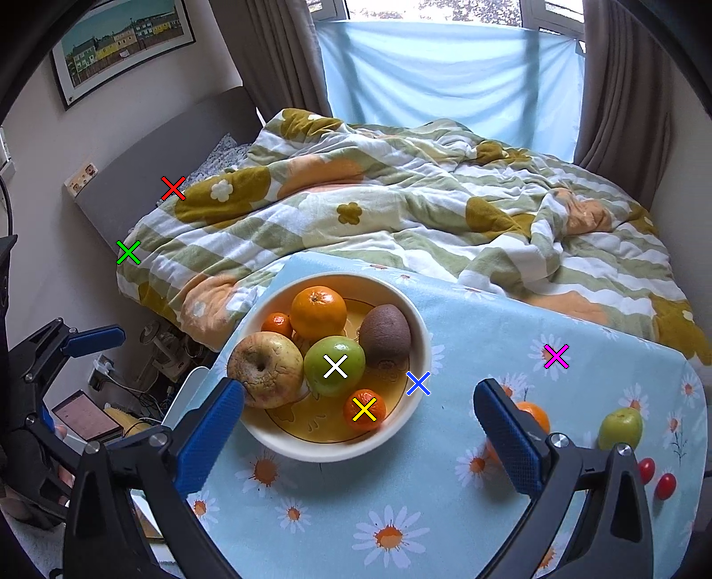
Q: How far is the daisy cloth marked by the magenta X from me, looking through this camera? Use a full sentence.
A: From where the picture was taken, the daisy cloth marked by the magenta X is about 24 centimetres away.
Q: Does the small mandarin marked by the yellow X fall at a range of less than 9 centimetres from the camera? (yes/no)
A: No.
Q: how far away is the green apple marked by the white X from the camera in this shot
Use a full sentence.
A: In this image, the depth of the green apple marked by the white X is roughly 22 centimetres.
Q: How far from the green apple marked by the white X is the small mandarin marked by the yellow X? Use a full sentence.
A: Taking depth into account, the small mandarin marked by the yellow X and the green apple marked by the white X are 4 centimetres apart.
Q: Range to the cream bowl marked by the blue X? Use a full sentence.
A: The camera depth at the cream bowl marked by the blue X is 22 centimetres.
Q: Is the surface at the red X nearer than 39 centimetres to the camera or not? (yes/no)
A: No.
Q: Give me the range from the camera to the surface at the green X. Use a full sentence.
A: Seen from the camera, the surface at the green X lies at a depth of 70 centimetres.
